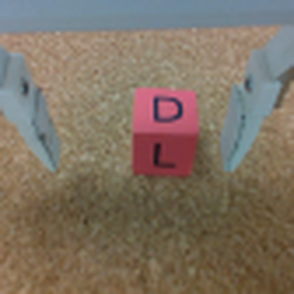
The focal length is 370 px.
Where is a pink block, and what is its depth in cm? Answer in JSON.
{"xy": [166, 124], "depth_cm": 18.6}
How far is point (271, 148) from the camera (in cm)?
22.6
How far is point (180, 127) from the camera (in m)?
0.18
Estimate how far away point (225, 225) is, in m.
0.19
